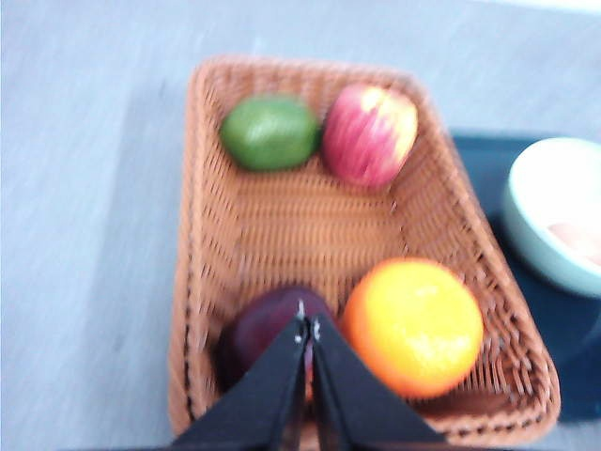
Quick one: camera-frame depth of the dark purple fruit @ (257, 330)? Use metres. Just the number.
0.210

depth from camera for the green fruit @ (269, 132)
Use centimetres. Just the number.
31.4

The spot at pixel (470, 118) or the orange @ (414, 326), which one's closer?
orange @ (414, 326)

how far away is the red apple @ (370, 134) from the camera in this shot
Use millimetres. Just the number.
308

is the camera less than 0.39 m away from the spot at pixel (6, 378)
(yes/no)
yes

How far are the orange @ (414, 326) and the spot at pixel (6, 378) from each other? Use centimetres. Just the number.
22.8

